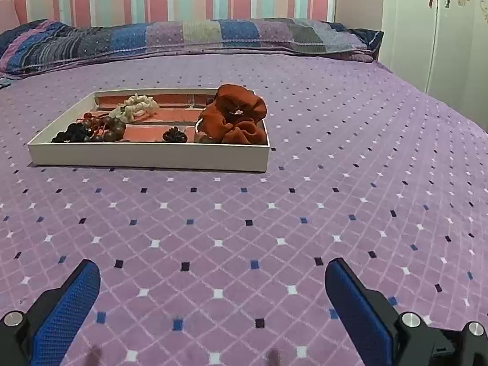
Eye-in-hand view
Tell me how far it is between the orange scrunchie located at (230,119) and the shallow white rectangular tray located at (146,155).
109 mm
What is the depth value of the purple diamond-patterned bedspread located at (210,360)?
140 mm
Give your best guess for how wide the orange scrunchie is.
80 mm
